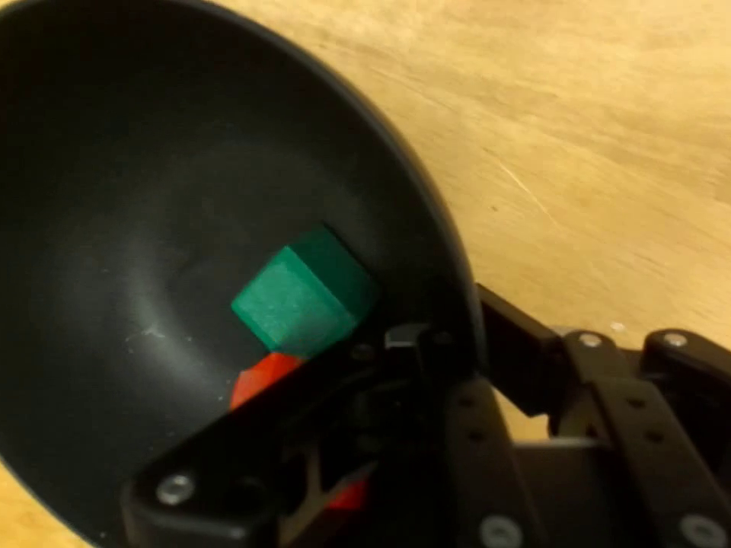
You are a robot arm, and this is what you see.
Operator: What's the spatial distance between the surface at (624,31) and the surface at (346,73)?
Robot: 0.126 metres
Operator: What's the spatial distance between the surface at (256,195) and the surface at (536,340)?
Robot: 0.118 metres
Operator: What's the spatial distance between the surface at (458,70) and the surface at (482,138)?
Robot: 0.033 metres
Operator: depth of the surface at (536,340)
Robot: 0.127 metres
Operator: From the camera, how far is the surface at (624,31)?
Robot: 0.250 metres
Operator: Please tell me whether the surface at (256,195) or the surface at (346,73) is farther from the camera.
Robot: the surface at (346,73)
